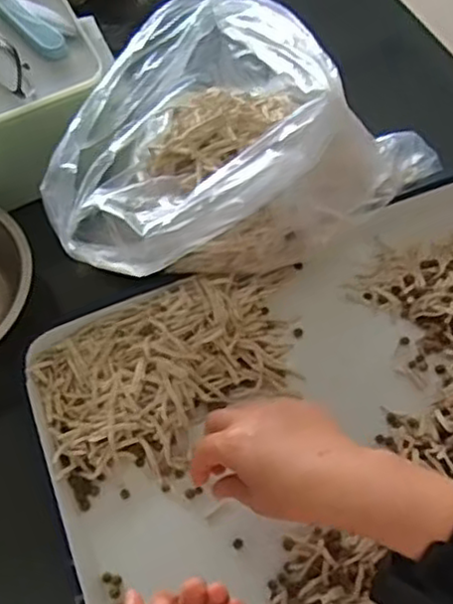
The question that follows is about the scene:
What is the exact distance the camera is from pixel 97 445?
526 millimetres

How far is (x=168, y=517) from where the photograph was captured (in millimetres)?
515

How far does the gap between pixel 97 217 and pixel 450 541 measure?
0.310 metres

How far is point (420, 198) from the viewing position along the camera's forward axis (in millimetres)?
620

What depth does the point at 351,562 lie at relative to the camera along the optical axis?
487 millimetres

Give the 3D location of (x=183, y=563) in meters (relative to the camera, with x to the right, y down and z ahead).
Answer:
(-0.032, 0.191, 0.501)

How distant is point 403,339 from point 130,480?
24.7 cm

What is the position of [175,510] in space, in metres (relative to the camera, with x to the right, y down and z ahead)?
(-0.038, 0.156, 0.517)

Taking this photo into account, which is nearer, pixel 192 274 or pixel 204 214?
pixel 204 214

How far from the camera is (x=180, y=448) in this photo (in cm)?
53.2

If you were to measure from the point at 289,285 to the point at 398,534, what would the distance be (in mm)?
256

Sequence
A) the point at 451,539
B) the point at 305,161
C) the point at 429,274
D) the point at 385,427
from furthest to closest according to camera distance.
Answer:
the point at 429,274
the point at 385,427
the point at 305,161
the point at 451,539

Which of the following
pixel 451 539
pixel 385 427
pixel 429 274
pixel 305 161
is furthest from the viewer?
pixel 429 274

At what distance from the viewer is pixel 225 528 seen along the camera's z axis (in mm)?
509

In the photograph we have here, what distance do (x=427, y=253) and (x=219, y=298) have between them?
193mm

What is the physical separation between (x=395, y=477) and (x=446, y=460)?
0.421 feet

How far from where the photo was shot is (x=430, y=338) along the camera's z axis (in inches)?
22.42

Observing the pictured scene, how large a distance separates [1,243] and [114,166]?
0.127 m

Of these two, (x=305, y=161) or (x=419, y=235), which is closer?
(x=305, y=161)

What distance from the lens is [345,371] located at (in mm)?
564

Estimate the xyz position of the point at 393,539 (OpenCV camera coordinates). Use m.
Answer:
(0.095, 0.135, 0.396)

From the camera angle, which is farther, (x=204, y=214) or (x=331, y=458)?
(x=204, y=214)

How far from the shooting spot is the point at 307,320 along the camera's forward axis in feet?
1.919
